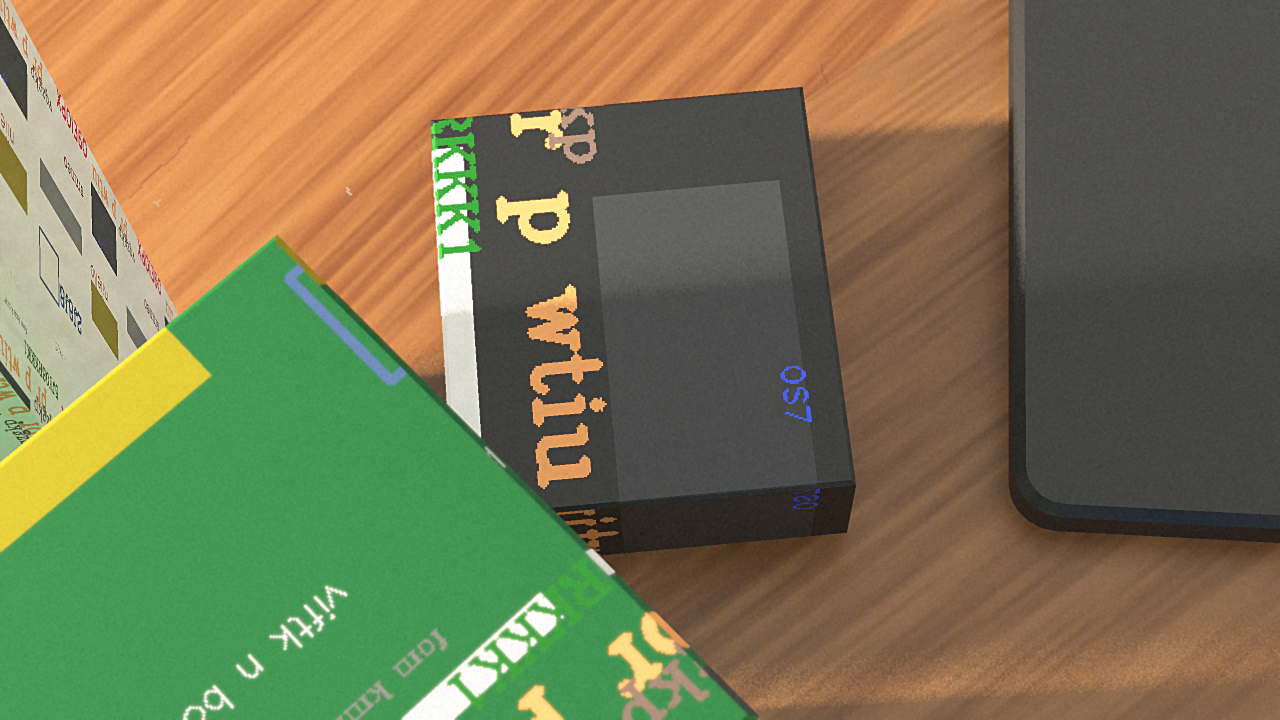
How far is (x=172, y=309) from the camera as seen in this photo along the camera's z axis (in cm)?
39.5

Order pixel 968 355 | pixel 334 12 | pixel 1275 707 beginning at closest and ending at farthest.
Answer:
1. pixel 1275 707
2. pixel 968 355
3. pixel 334 12

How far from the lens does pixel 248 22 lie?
1.541 ft

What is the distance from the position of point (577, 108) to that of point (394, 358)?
0.721 feet

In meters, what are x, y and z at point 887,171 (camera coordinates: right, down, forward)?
(0.051, -0.039, 0.452)

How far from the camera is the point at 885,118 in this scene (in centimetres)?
45.6

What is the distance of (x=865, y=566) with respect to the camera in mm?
419

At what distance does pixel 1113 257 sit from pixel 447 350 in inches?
5.15

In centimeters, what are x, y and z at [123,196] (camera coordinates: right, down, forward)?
(-10.6, -3.4, 45.4)

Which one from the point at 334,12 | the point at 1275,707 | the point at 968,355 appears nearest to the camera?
the point at 1275,707

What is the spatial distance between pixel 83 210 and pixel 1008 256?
0.191m

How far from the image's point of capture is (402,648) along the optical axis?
7.92 inches

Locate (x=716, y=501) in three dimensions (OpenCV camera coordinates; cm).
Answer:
(1.4, 2.5, 39.8)

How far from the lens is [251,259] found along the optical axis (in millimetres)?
217

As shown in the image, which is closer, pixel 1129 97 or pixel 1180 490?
pixel 1180 490

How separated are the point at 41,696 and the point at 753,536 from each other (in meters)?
0.230

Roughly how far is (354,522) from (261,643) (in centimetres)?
1.4

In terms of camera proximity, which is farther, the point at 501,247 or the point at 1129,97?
the point at 1129,97

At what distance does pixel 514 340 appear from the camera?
40.8 cm

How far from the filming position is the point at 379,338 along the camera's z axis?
0.214 meters

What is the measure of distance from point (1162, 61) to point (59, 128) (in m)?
0.228

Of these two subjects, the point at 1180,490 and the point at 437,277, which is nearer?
the point at 1180,490

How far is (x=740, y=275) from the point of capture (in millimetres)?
412
